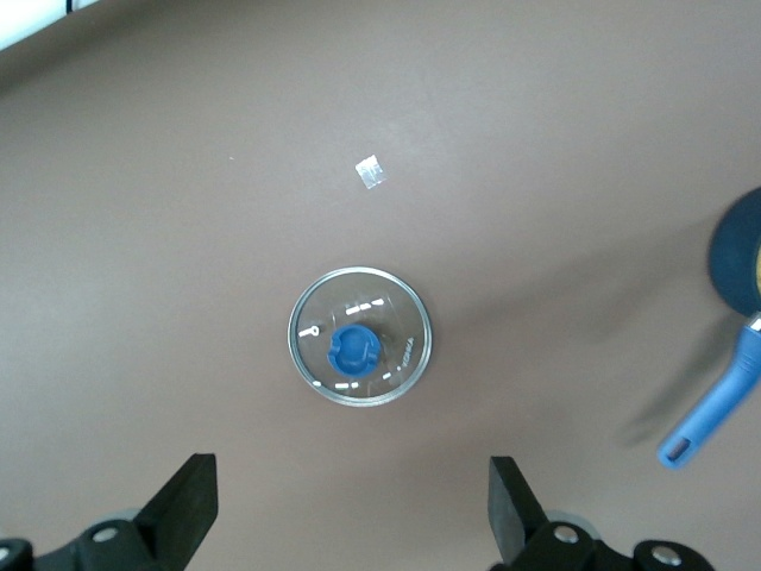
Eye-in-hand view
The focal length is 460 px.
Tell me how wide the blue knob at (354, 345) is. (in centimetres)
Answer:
~5.4 cm
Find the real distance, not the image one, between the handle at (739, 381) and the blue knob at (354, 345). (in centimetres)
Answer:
~38.3 cm
